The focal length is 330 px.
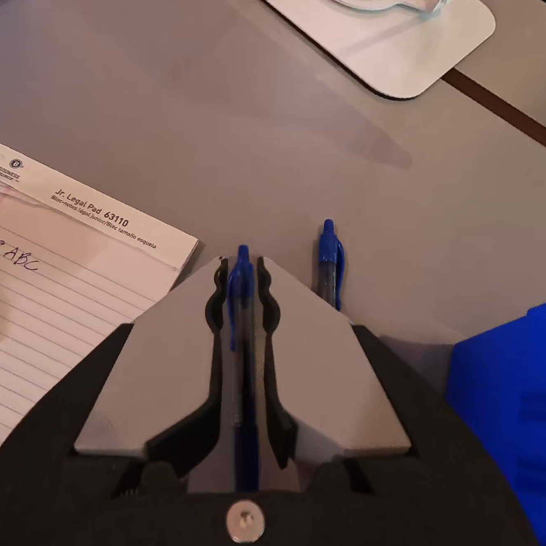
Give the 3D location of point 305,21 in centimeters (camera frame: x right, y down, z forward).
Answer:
(2.2, -19.1, 27.3)

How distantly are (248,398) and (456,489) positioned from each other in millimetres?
113

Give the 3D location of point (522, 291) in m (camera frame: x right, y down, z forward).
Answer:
(0.152, 0.013, 0.222)

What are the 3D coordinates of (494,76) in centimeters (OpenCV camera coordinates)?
(17.7, -15.8, 30.1)

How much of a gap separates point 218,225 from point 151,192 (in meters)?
0.04

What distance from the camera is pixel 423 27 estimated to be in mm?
301

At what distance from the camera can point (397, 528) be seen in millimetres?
49

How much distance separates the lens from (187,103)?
0.22 metres

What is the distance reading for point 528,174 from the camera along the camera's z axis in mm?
265

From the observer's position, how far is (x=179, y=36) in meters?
0.24

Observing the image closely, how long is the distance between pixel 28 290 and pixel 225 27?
0.23 meters

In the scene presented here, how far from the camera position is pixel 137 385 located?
0.07 meters

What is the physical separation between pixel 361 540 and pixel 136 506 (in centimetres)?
3.4

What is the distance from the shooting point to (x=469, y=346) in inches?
7.09

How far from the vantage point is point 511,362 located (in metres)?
0.15

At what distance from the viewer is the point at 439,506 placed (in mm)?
56
